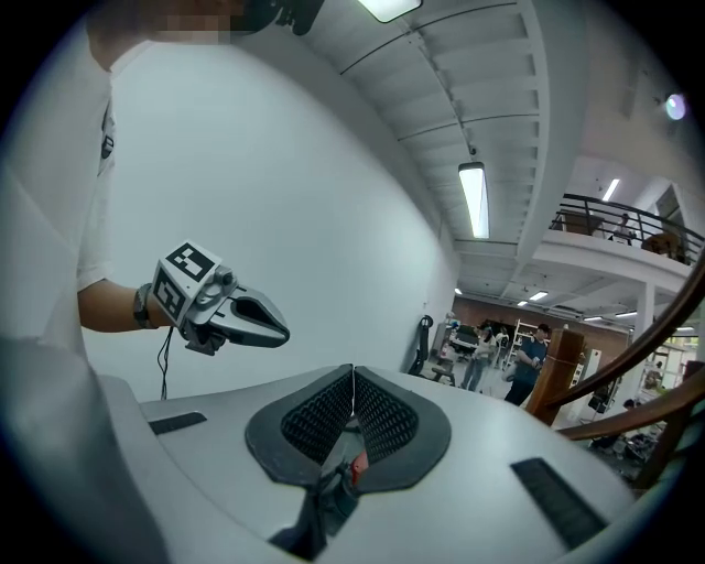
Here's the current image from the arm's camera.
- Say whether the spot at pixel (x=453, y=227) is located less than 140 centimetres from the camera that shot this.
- No
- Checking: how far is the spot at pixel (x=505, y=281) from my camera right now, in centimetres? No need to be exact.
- 386 centimetres
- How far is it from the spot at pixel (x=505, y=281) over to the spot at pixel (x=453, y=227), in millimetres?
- 3249 millimetres
